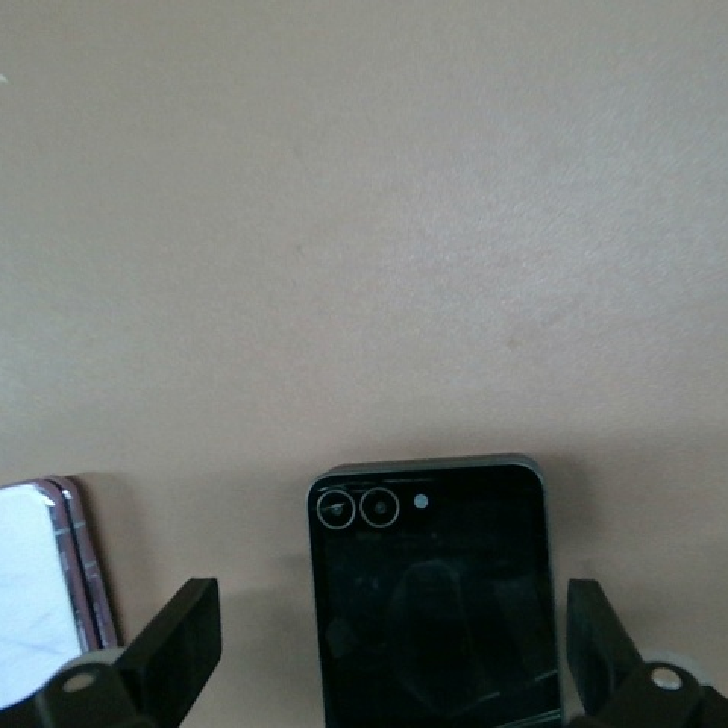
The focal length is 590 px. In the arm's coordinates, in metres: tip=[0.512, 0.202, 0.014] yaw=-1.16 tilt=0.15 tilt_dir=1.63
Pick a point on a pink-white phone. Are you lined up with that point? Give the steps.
Pink-white phone: pixel (9, 584)
Where the gripper would land: (399, 582)
Error right in the picture ≈ -0.126 m
Error up in the picture ≈ -0.005 m
Picture right, in the arm's axes = (cos(yaw), sin(yaw)) = (cos(-1.16), sin(-1.16)) = (0.399, -0.917)
Picture up, in the arm's axes = (-sin(yaw), cos(yaw)) = (0.917, 0.399)
Move = error right × picture right + error up × picture up = -0.126 × (0.399, -0.917) + (-0.005) × (0.917, 0.399) = (-0.055, 0.114) m
Goal = tip + move = (0.512, 0.202) + (-0.055, 0.114) = (0.457, 0.316) m
Length of the move = √((-0.055)² + 0.114²) = 0.127 m
Lined up (within 0.02 m)? 0.127 ≥ 0.02, so no
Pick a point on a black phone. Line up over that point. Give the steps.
Black phone: pixel (429, 599)
Where the gripper would land: (399, 582)
Error right in the picture ≈ 0.009 m
Error up in the picture ≈ -0.005 m
Picture right, in the arm's axes = (cos(yaw), sin(yaw)) = (cos(-1.16), sin(-1.16)) = (0.399, -0.917)
Picture up, in the arm's axes = (-sin(yaw), cos(yaw)) = (0.917, 0.399)
Move = error right × picture right + error up × picture up = 0.009 × (0.399, -0.917) + (-0.005) × (0.917, 0.399) = (-0.001, -0.010) m
Goal = tip + move = (0.512, 0.202) + (-0.001, -0.010) = (0.511, 0.192) m
Length of the move = √((-0.001)² + (-0.010)²) = 0.010 m
Lined up to begin with (within 0.02 m)? 0.010 < 0.02, so yes
